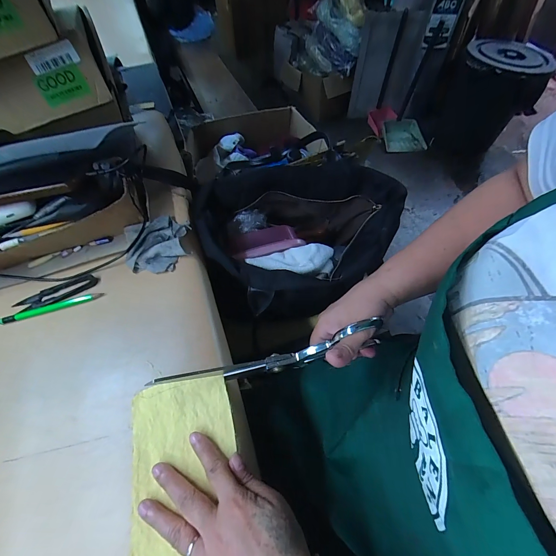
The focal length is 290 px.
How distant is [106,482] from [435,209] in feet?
5.710

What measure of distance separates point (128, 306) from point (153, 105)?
0.584 m

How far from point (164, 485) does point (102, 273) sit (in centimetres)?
26.0

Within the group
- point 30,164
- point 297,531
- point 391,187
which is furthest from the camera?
point 391,187

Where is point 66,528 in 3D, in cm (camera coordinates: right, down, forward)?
(-18.0, 21.4, 25.0)

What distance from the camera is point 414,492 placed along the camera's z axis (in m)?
0.245

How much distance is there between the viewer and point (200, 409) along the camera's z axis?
11.34 inches

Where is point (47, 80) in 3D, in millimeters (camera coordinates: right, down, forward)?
(-252, -216, 320)

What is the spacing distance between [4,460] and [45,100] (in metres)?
0.374

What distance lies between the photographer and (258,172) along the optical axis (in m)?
0.499

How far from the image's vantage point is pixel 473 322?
0.171 metres

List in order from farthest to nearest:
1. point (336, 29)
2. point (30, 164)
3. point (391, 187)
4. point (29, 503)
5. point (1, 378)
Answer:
point (336, 29) > point (391, 187) > point (30, 164) > point (1, 378) > point (29, 503)

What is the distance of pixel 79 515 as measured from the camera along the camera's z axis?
0.255m

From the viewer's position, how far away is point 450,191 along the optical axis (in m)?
1.620

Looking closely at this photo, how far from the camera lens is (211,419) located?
11.19 inches

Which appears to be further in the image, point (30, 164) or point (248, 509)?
point (30, 164)

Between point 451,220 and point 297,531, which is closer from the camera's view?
point 297,531

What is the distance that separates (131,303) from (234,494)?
23.9cm

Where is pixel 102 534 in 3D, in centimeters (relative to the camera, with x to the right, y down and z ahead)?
(-14.8, 21.7, 24.8)

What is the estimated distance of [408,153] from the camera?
74.87 inches

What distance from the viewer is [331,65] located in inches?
72.06

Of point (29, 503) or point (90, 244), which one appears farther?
point (90, 244)

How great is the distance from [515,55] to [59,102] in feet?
6.929
